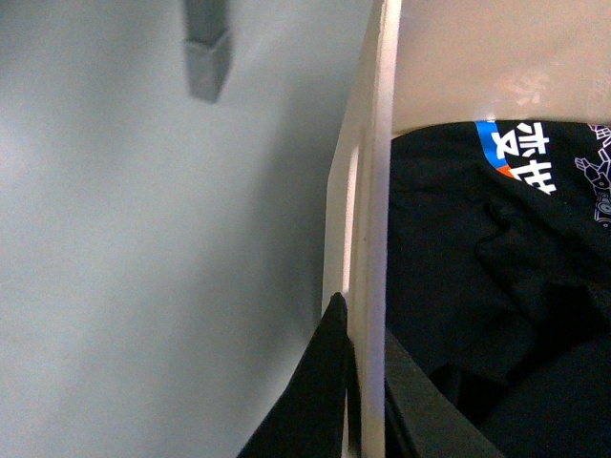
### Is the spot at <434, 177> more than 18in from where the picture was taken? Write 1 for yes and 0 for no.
0

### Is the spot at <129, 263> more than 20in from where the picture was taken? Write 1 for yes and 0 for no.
0

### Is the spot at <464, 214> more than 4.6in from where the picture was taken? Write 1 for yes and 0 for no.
1

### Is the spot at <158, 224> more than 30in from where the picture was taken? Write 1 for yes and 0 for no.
0

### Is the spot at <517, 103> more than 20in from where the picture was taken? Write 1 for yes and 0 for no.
0

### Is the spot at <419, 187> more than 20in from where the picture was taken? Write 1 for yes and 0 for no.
0

